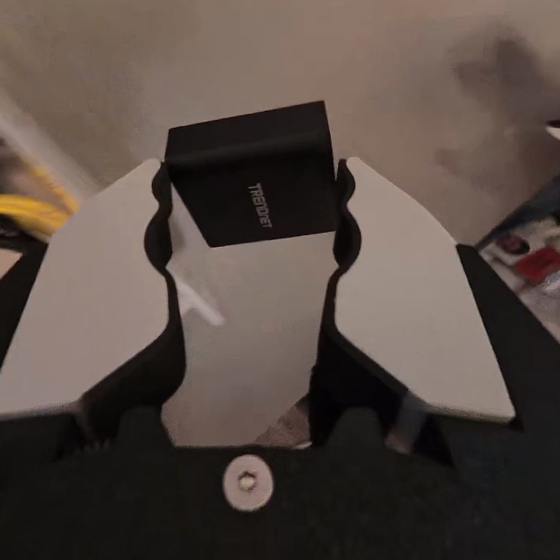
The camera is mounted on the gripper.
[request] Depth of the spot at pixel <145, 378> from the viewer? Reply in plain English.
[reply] The depth of the spot at pixel <145, 378> is 7.2cm.
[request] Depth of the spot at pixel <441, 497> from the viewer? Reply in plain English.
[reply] The depth of the spot at pixel <441, 497> is 5.5cm.
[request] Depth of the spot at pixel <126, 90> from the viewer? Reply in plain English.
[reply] The depth of the spot at pixel <126, 90> is 23.6cm.
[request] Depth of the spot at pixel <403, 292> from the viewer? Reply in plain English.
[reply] The depth of the spot at pixel <403, 292> is 8.3cm.
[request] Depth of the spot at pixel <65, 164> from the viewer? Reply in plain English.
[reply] The depth of the spot at pixel <65, 164> is 24.6cm.
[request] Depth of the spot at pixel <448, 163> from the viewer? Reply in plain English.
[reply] The depth of the spot at pixel <448, 163> is 37.1cm.
